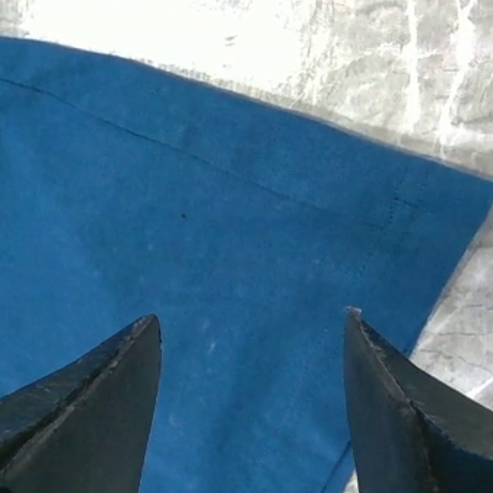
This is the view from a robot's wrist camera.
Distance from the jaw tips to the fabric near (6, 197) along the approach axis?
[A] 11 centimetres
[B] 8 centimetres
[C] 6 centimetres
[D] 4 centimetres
B
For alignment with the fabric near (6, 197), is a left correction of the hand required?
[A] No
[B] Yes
B
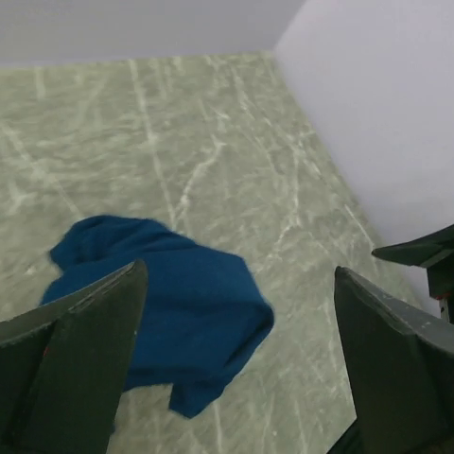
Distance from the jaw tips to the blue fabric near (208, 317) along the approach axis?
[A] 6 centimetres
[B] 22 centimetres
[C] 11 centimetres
C
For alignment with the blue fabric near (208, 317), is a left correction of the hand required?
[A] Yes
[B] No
A
